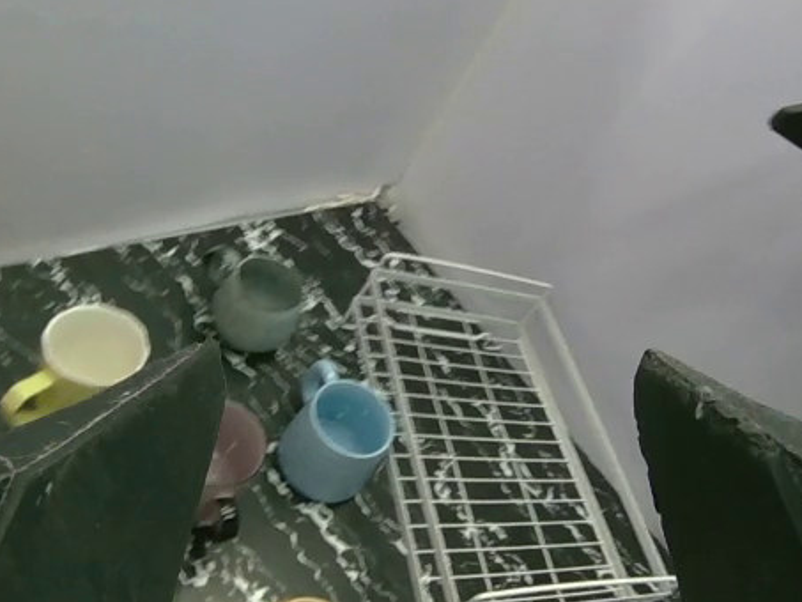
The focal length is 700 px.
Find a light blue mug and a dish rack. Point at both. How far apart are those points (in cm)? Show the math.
Light blue mug: pixel (314, 443), depth ~ 66.8 cm
Dish rack: pixel (507, 535), depth ~ 79.4 cm
Difference across the image ~ 24.2 cm
Depth difference = 79.4 - 66.8 = 12.6 cm
Total distance = sqrt(difference across the image**2 + depth difference**2) = sqrt(24.2**2 + 12.6**2) = 27.3 cm
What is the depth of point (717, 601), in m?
0.103
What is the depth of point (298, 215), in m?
1.004
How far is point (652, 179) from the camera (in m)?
0.872
